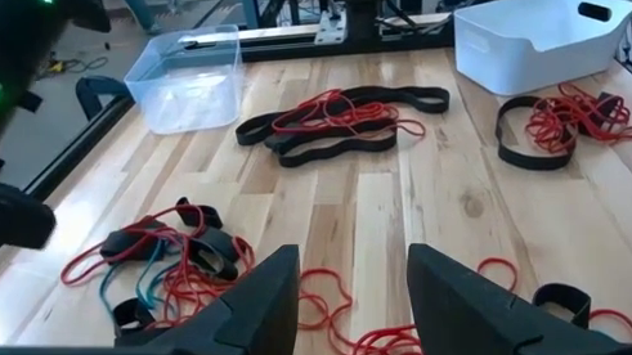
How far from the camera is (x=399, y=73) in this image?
638mm

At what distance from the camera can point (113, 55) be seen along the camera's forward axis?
3.576 meters

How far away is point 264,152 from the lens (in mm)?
506

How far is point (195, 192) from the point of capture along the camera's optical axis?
0.459 m

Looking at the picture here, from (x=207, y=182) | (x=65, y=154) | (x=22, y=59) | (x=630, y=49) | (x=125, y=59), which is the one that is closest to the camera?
(x=22, y=59)

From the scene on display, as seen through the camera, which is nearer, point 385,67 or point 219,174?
point 219,174

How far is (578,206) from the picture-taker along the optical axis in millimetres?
368

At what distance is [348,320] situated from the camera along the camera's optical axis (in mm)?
305

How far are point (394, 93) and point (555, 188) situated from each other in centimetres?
24.7

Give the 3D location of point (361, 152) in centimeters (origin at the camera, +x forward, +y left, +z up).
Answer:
(48.0, -5.2, 2.9)

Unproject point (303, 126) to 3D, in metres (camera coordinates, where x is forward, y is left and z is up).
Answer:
(0.523, 0.016, 0.063)

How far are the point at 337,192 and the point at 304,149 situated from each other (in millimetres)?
91

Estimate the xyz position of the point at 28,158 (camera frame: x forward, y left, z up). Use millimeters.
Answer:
(2349, 1615, 104)

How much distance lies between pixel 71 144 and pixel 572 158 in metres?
0.603

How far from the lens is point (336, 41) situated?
72.1 cm

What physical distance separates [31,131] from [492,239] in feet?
9.908

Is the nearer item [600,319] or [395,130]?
[600,319]

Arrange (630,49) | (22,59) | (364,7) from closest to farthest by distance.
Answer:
(22,59) → (630,49) → (364,7)

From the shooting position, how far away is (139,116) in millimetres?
633

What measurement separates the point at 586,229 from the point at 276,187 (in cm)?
29.1

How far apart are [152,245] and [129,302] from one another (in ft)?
0.230

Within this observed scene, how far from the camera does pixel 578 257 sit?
0.323 meters

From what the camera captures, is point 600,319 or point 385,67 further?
point 385,67
